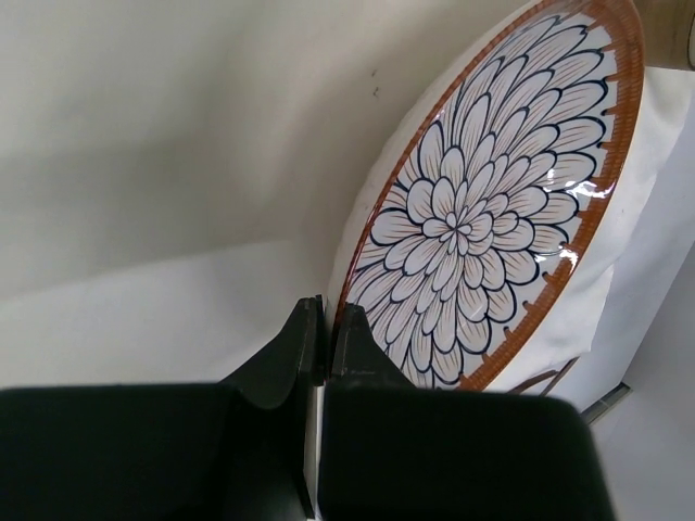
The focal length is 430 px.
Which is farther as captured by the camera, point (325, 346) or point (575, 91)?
point (575, 91)

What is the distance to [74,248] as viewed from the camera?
0.390ft

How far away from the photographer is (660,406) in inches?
26.22

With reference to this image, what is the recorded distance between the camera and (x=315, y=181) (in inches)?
6.07

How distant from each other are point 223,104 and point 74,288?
0.07 metres

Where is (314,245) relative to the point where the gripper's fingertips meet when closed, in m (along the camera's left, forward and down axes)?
(0.007, 0.018, -0.024)

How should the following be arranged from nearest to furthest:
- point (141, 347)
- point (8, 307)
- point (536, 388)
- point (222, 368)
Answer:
point (8, 307) < point (141, 347) < point (222, 368) < point (536, 388)

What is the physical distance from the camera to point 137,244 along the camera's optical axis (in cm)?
12.9

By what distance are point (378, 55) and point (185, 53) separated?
0.212 ft

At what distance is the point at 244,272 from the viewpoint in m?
0.16

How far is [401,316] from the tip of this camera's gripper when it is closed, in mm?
66

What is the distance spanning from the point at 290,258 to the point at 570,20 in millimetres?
145

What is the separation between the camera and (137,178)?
0.12 m

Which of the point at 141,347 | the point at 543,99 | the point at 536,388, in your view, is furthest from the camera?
the point at 536,388

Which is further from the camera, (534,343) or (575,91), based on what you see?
(534,343)

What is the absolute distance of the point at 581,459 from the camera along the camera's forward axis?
3.1 cm

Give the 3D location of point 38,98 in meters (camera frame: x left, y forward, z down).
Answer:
(0.072, 0.099, -0.039)

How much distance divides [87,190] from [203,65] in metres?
0.05

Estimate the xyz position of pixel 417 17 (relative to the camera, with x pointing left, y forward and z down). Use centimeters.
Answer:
(-2.4, 14.7, -8.6)

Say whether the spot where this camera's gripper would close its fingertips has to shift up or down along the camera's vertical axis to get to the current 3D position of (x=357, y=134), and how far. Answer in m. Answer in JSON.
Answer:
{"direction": "up", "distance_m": 0.064}

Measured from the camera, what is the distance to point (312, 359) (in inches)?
3.73

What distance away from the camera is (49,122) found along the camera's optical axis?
0.10 metres

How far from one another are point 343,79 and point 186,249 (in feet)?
0.25

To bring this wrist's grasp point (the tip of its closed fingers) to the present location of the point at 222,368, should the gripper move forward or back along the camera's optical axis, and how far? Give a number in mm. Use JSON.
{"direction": "forward", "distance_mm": 21}

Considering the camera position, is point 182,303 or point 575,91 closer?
point 182,303

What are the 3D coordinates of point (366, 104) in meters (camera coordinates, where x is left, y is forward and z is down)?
(-0.007, 0.151, -0.057)
